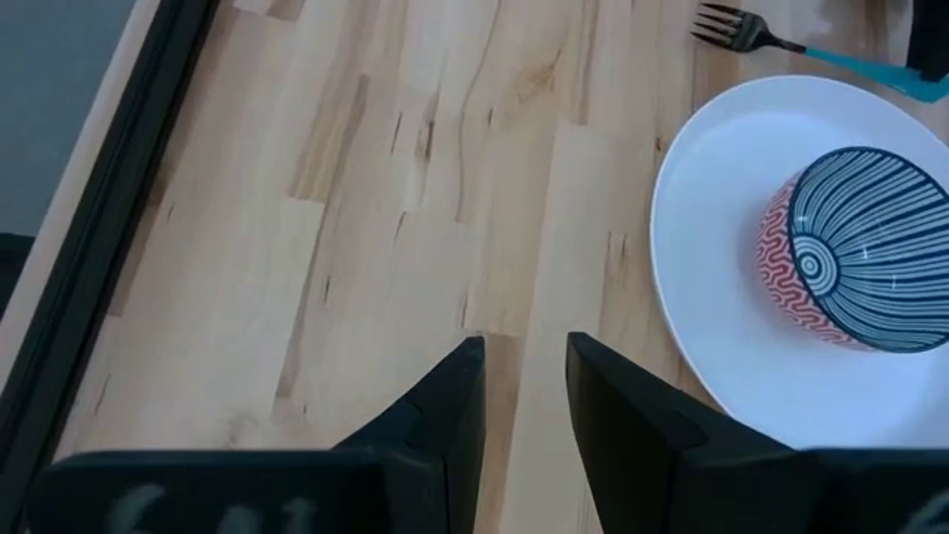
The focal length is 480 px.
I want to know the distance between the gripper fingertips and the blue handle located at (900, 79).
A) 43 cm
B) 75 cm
A)
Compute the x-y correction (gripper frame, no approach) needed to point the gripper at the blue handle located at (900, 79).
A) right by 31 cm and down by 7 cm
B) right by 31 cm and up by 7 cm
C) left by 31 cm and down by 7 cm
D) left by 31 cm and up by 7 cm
B)
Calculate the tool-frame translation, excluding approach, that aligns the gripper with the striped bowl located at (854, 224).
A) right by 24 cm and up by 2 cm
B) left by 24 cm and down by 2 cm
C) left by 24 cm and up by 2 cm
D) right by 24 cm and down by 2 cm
D)
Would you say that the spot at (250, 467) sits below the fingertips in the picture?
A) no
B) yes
B)
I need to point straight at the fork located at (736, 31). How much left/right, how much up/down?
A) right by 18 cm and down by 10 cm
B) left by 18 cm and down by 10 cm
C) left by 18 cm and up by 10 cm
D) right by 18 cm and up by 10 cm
D)
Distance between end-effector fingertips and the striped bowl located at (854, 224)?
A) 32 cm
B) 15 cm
A)
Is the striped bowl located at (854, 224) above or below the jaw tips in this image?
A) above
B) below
A)
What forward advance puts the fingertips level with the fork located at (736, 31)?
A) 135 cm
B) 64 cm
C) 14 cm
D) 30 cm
D)
